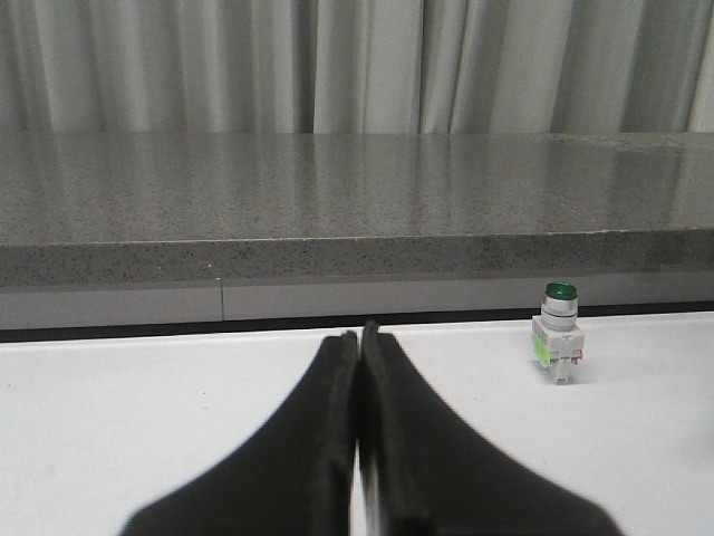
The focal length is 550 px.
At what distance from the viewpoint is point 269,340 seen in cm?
52.0

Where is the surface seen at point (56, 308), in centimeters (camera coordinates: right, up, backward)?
(-28.0, -6.1, -51.3)

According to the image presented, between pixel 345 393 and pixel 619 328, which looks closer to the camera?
pixel 345 393

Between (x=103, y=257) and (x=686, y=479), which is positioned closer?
(x=686, y=479)

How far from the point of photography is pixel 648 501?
1.126 ft

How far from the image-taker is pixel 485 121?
46.41 inches

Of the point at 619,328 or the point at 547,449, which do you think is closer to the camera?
the point at 547,449

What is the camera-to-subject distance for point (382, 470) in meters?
0.078

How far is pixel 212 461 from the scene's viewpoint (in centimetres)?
37.0

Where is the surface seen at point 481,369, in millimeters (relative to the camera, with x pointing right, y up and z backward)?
(108, -110, -479)

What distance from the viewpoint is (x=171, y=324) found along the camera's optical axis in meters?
0.535

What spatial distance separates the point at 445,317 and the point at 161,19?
80.5 cm

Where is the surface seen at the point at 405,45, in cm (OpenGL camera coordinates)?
(9.0, 37.4, -103.9)

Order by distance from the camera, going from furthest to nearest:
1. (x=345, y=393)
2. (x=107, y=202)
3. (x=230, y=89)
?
(x=230, y=89)
(x=107, y=202)
(x=345, y=393)

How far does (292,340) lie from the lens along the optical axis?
0.521 metres

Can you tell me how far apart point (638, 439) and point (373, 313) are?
255 mm

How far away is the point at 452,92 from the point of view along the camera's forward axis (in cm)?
109.5

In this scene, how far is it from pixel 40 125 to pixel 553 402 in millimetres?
1053

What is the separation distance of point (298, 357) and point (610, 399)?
0.262 m

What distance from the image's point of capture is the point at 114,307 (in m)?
0.519

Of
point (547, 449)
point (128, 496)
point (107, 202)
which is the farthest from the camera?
point (107, 202)

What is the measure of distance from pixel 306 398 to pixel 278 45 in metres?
1.020

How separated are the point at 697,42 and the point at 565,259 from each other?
2.836 feet
